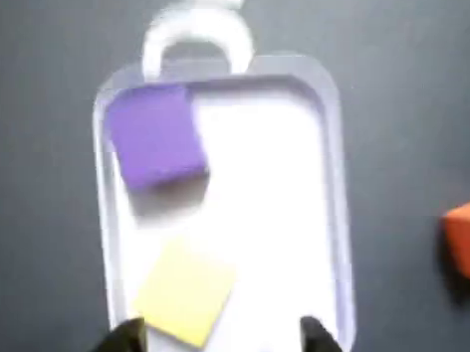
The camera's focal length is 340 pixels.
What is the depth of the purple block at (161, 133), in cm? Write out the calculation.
Real size ~ 2.2 cm
Edges: (114, 147), (193, 125)
Size in pixels = sqrt((193 - 114)**2 + (147 - 125)**2) = 82 px
Distance = focal length * real size / size in pixels = 340 * 2.2 / 82 = 9.1 cm
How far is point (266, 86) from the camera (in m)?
0.114
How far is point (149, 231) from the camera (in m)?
0.113
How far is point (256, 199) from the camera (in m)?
0.116
